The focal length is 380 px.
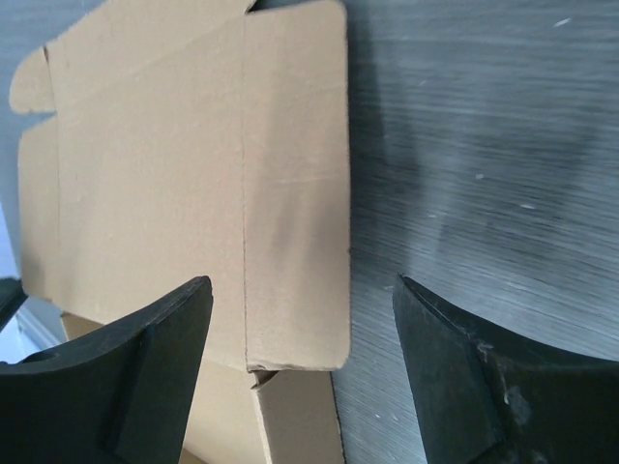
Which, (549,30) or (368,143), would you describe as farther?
(368,143)

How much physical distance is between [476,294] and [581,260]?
0.142 feet

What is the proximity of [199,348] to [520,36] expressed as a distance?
161mm

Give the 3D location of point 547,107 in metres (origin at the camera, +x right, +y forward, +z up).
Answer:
(0.089, 0.137, 0.047)

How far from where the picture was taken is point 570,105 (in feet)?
0.438

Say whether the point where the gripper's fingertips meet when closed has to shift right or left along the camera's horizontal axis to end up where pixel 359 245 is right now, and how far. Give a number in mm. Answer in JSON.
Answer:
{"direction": "right", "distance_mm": 31}

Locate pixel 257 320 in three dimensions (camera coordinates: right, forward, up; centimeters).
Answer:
(-2.3, 18.7, -4.1)

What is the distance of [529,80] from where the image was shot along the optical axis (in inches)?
5.46

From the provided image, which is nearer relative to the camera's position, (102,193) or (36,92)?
(102,193)

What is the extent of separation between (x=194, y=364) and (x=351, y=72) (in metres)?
0.145

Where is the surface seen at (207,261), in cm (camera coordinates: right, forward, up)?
(-5.4, 21.2, -1.4)

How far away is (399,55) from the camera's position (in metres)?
0.164

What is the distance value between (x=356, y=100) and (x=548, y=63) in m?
0.079

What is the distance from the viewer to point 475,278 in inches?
6.70

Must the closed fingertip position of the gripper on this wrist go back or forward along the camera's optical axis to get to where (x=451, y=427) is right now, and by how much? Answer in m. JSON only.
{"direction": "back", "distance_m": 0.058}

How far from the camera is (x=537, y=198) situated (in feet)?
0.483

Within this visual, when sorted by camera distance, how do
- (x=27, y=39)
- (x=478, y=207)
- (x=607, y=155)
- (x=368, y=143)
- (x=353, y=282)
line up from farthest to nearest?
(x=27, y=39) → (x=353, y=282) → (x=368, y=143) → (x=478, y=207) → (x=607, y=155)

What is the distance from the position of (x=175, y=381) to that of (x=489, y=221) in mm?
135

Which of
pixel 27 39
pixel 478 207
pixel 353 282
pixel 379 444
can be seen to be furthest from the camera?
pixel 27 39

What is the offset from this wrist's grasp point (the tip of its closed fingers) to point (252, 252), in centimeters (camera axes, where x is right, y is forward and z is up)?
(-2.3, 3.9, 1.0)

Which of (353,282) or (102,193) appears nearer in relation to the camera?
(353,282)

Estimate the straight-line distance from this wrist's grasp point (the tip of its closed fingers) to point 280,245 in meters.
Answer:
0.034

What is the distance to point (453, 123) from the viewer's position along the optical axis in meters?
0.159

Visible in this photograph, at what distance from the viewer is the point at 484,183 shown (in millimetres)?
157

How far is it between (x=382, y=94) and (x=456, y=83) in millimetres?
33

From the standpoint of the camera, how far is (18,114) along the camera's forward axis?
43.3 centimetres

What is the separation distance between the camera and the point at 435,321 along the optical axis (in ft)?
0.329
